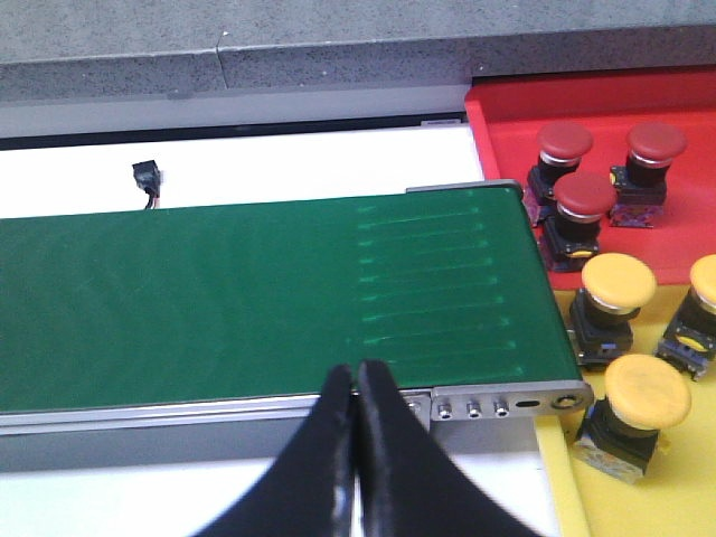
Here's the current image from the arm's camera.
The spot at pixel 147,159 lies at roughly 53.7cm from the camera.
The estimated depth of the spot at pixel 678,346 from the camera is 33.1cm.
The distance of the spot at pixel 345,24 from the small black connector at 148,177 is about 22.3cm.
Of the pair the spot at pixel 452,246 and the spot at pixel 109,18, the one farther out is the spot at pixel 109,18.
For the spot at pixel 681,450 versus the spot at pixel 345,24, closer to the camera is the spot at pixel 681,450.
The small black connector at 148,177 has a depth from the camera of 49.8cm.
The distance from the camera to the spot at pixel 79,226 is 37.2cm.
